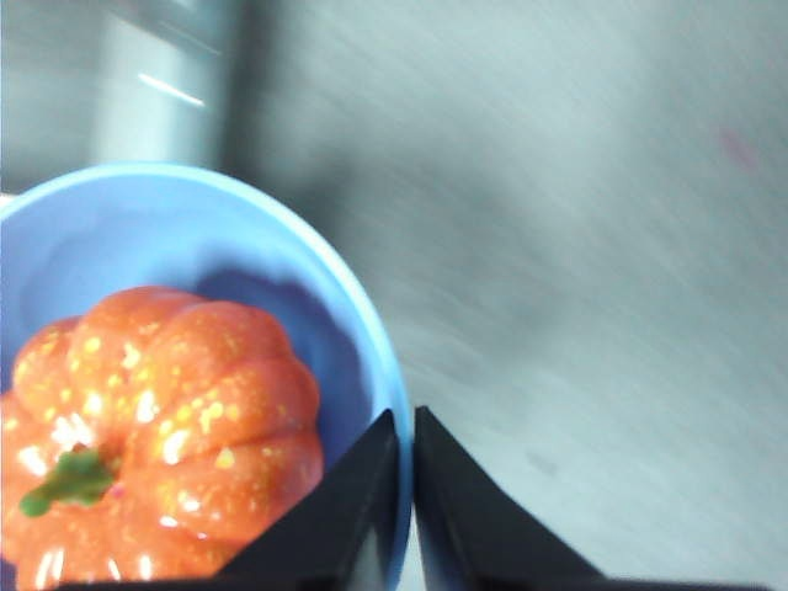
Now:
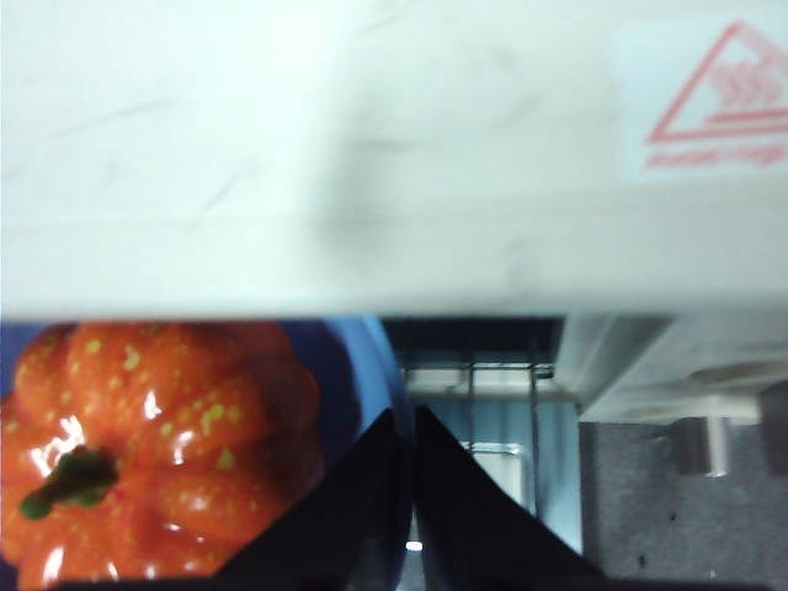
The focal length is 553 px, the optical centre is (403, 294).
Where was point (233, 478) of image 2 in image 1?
moved
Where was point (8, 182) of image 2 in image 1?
out of view
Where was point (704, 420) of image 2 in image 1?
out of view
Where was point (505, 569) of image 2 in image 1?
on the gripper
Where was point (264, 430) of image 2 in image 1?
moved
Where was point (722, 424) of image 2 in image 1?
out of view
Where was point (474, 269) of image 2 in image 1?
out of view
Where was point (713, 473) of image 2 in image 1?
out of view
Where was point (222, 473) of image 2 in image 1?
moved
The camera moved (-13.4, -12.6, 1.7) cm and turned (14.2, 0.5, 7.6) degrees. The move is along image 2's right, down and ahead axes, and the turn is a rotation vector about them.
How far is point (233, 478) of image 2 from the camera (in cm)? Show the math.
Same point in image 1: it moved, so can't triangulate
Estimated depth ≈ 10.9 cm
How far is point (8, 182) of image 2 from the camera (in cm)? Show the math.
Same point in image 1: out of view, so can't triangulate
Estimated depth ≈ 8.6 cm
